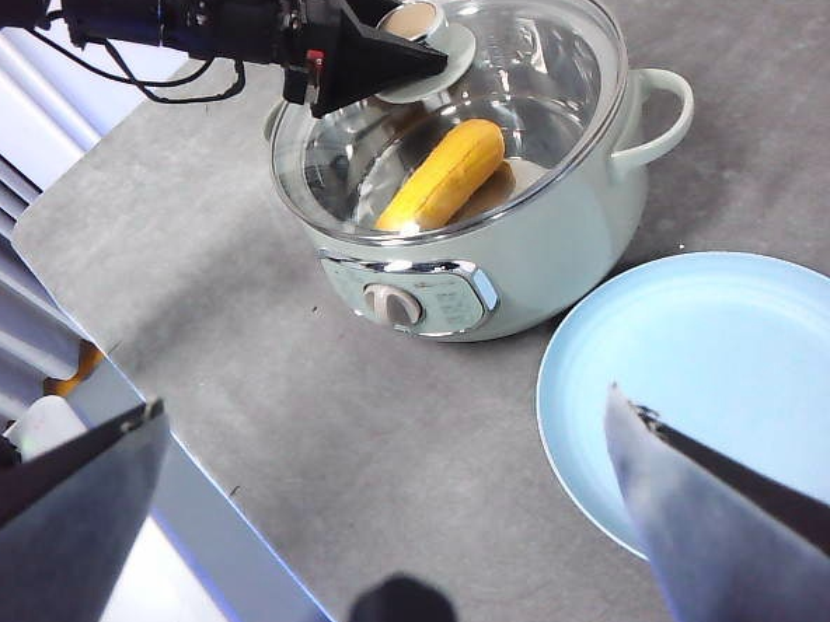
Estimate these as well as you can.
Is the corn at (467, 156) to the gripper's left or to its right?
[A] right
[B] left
[A]

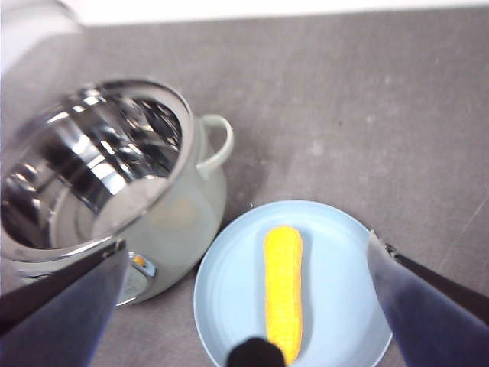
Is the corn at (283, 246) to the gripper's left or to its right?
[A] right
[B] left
[A]

